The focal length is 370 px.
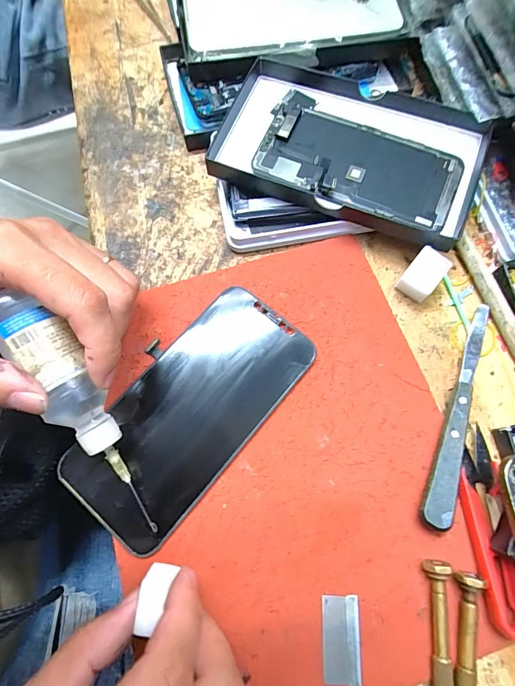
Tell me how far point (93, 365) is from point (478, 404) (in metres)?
0.226

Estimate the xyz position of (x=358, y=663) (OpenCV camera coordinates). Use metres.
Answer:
(0.051, 0.162, 0.187)

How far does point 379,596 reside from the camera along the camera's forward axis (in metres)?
0.198

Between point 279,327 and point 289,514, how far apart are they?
4.46 inches

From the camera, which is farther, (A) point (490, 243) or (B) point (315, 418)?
(A) point (490, 243)

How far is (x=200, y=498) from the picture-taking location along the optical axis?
21.2cm

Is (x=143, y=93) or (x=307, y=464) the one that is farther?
(x=143, y=93)

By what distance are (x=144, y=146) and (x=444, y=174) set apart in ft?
0.743

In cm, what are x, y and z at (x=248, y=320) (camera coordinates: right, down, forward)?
(-0.6, -1.5, 24.5)

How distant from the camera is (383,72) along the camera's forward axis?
298mm

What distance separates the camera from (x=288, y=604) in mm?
197

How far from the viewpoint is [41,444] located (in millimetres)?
235

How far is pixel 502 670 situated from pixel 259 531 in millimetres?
141

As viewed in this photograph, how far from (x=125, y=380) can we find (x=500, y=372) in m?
0.240

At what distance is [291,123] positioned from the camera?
269 mm

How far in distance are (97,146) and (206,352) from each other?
0.646ft

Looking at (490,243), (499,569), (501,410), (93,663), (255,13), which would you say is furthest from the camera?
(255,13)

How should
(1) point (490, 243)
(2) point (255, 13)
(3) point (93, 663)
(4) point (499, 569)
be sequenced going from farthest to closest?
(2) point (255, 13), (1) point (490, 243), (4) point (499, 569), (3) point (93, 663)

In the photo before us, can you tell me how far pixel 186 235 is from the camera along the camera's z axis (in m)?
0.275

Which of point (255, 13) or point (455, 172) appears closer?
point (455, 172)

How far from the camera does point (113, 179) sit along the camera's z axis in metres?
0.288

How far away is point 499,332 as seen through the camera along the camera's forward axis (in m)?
0.245

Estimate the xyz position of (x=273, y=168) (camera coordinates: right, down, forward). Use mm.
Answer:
(11, -125, 266)
